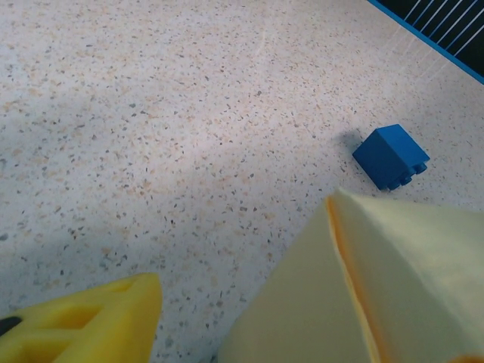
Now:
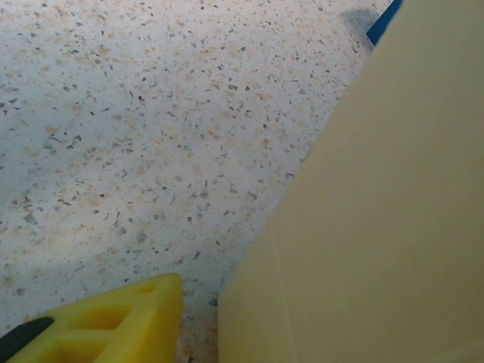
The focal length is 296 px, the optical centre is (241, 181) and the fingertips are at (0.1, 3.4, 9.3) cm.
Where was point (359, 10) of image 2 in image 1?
[346, 135]
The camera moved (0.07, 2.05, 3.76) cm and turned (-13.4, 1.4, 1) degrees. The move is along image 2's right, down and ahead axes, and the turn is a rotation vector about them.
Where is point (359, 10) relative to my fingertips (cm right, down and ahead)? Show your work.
In image 1: (346, 135)
Lens distortion: small
Without the rotation = (346, 135) rotated by (13.4, -1.4, -1) degrees = (343, 59)
Parallax in y = 59 - 10 = 49 px
Pixels from centre = 59 - 181 = -122 px
Depth = (focal length * move down - pixels from centre * move ahead) / parallax = (296 * 2.05 - (-122) * 3.76) / 49 = (606.8 - (-458.72)) / 49 = 1065.52 / 49 = 21.7 cm
Right of the camera ≈ 8.8 cm
Down from the camera ≈ -12.6 cm
Offset = (right, down, depth) - fingertips = (8.8, -12.6, 21.7) - (0.1, 3.4, 9.3) = (8.7, -16.0, 12.4) cm
Between the fingers? no
